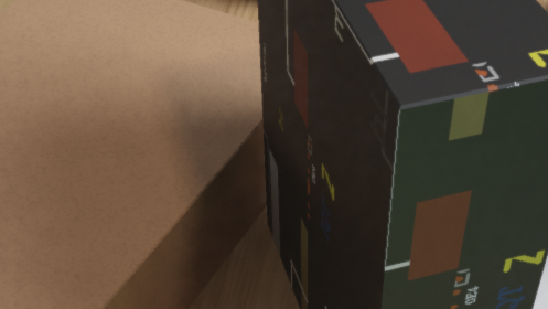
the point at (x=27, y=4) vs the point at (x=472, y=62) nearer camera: the point at (x=472, y=62)
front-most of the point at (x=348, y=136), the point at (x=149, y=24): the point at (x=348, y=136)
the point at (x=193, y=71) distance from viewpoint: 47.7cm
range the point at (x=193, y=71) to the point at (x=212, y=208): 8.9cm
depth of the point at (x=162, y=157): 42.7cm
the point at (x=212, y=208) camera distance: 42.4cm
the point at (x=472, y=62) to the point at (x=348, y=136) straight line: 5.4cm
